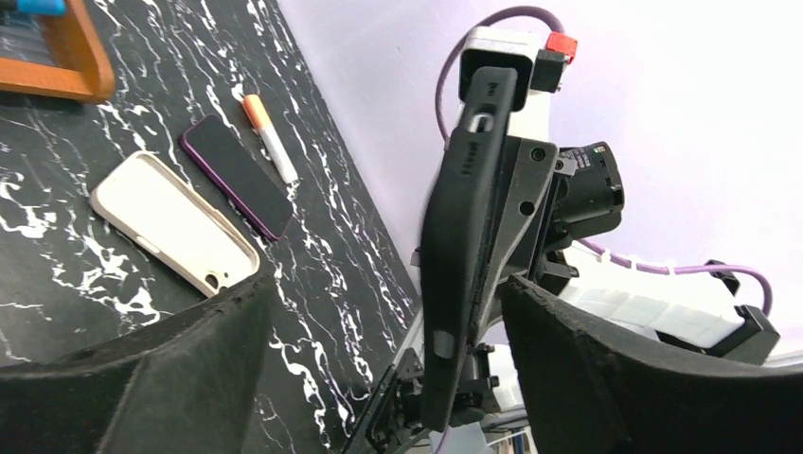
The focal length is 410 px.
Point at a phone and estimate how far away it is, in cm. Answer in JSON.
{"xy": [210, 144], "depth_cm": 42.6}
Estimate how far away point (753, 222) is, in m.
0.63
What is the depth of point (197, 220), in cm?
37.7
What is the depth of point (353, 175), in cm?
72.5
